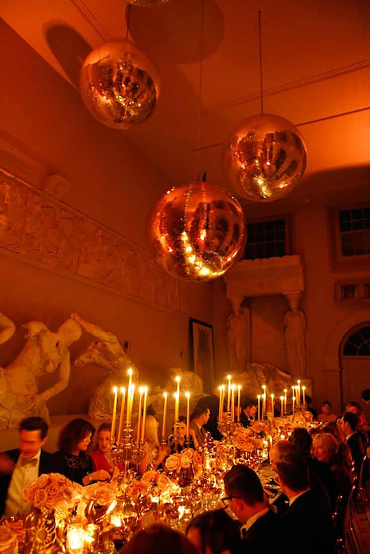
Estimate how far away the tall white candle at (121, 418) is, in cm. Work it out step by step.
Endpoints: (123, 386), (119, 443)
Real size ≈ 35.8 cm
Apparent size = √((123 - 119)² + (443 - 386)²) = 57 px
Focal length ≈ 380 px
Depth = focal length · real size / apparent size = 380 · 35.8 / 57 = 238.7 cm
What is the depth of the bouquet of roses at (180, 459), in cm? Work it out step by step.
Endpoints: (164, 467), (193, 456)
Real size ≈ 20.2 cm
Apparent size = √((193 - 164)² + (467 - 456)²) = 31 px
Depth = focal length · real size / apparent size = 380 · 20.2 / 31 = 247.6 cm
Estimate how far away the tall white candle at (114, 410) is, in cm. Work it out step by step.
Endpoints: (115, 386), (113, 440)
Real size ≈ 35.6 cm
Apparent size = √((115 - 113)² + (440 - 386)²) = 54 px
Depth = focal length · real size / apparent size = 380 · 35.6 / 54 = 250.5 cm
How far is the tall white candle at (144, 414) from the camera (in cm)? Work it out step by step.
Endpoints: (146, 386), (142, 442)
Real size ≈ 36.5 cm
Apparent size = √((146 - 142)² + (442 - 386)²) = 56 px
Depth = focal length · real size / apparent size = 380 · 36.5 / 56 = 247.7 cm
